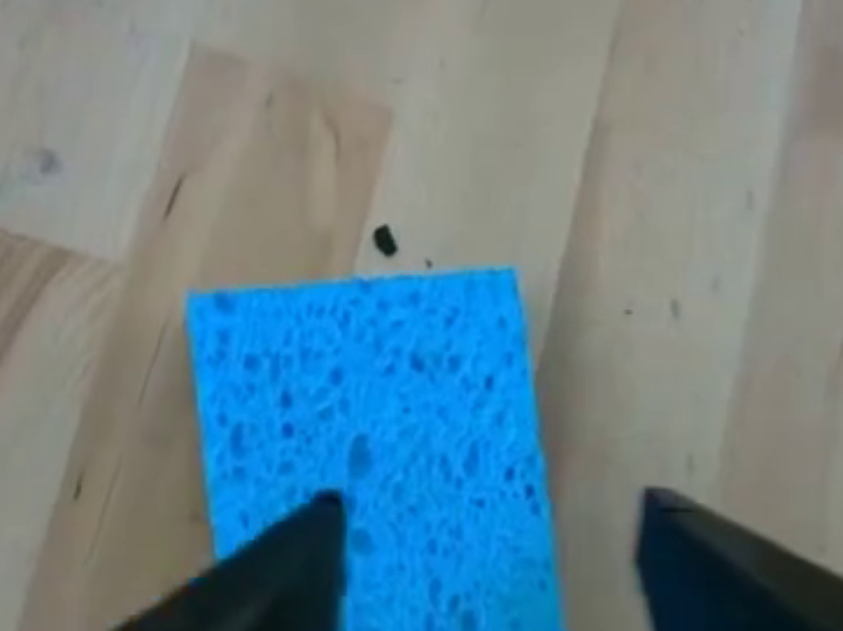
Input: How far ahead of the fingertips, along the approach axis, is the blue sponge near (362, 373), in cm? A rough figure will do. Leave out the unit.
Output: 3
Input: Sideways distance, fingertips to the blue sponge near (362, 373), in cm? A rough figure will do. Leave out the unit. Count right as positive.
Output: -2
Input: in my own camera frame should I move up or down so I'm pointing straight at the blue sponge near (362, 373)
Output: up
